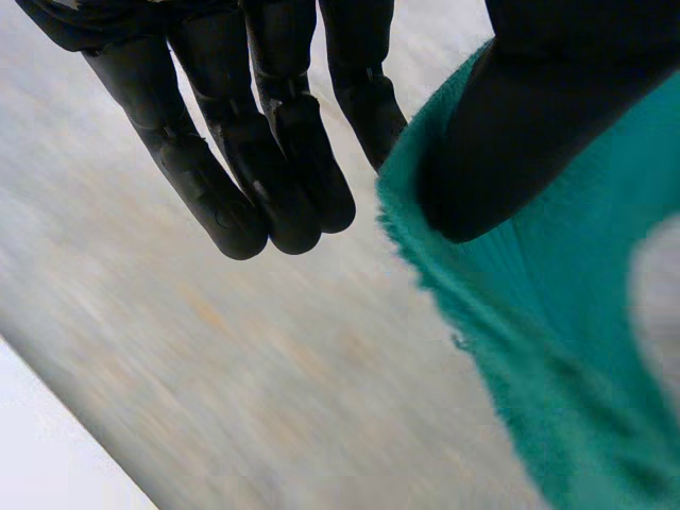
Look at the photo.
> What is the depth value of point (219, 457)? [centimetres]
53 centimetres.
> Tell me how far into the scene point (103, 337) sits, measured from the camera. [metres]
0.56 metres.
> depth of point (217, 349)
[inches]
22 inches.
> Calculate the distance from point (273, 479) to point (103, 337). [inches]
12 inches.
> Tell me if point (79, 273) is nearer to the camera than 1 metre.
Yes.
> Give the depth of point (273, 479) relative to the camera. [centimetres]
53 centimetres.
